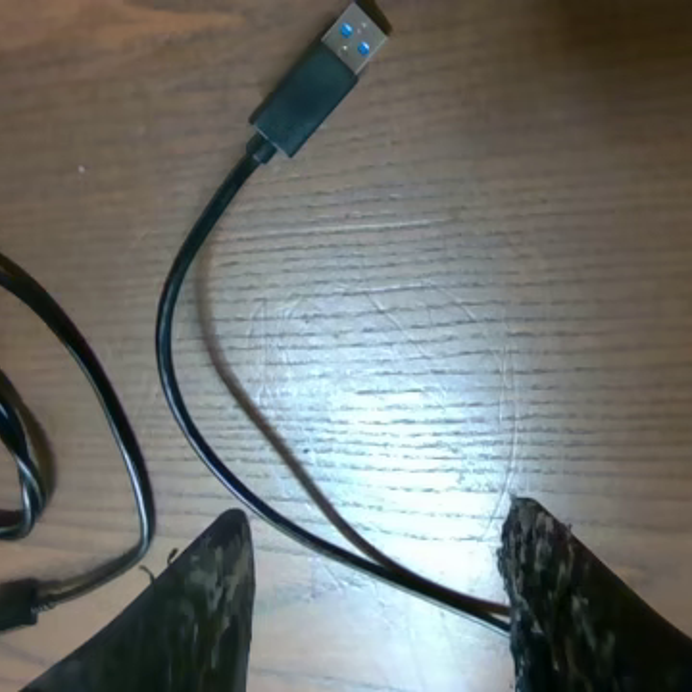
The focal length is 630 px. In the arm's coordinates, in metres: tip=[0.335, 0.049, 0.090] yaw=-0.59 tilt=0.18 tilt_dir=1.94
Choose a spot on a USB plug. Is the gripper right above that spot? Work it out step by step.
USB plug: at (320, 79)
Going straight down, the gripper lands at: (415, 353)
Offset right in the image ≈ -0.026 m
Offset up in the image ≈ 0.076 m
Image right, in the arm's axes = (cos(yaw), sin(yaw)) = (cos(-0.59), sin(-0.59)) = (0.831, -0.556)
Image up, in the arm's axes = (-sin(yaw), cos(yaw)) = (0.556, 0.831)
Move = offset right · image right + offset up · image up = -0.026 · (0.831, -0.556) + 0.076 · (0.556, 0.831) = (0.021, 0.078) m
Target = tip + move = (0.335, 0.049) + (0.021, 0.078) = (0.356, 0.127) m
Distance to move = √(0.021² + 0.078²) = 0.081 m
Lined up (within 0.02 m)? 0.081 ≥ 0.02, so no
